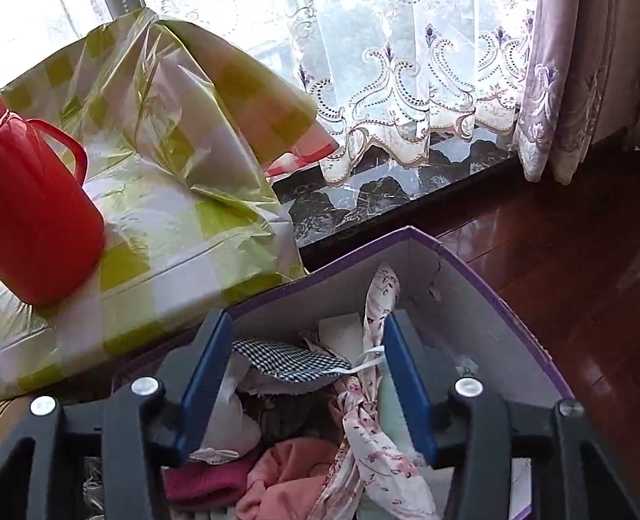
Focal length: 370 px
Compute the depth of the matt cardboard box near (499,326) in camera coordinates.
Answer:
25.9 cm.
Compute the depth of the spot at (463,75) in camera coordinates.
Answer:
86.5 cm.
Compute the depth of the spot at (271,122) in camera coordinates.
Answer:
47.2 cm.
